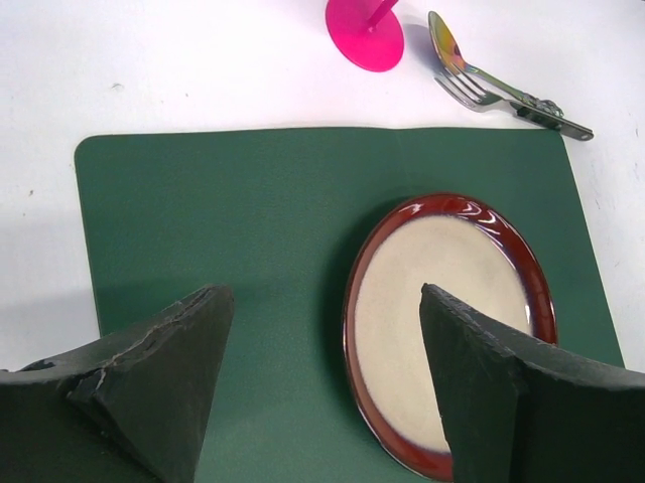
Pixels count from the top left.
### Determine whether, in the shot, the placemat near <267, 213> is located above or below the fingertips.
Above.

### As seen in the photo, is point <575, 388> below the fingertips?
Yes.

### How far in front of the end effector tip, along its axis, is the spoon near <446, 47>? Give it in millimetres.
270 millimeters.

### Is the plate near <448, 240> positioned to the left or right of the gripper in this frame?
Right.

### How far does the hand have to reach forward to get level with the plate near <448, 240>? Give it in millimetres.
119 millimeters.

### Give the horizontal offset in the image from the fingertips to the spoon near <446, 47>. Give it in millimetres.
Right by 104 millimeters.

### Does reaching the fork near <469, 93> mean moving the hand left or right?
Right.

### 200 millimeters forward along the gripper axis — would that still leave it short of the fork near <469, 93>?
Yes.

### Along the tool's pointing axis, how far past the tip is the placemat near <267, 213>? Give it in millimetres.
98 millimeters.

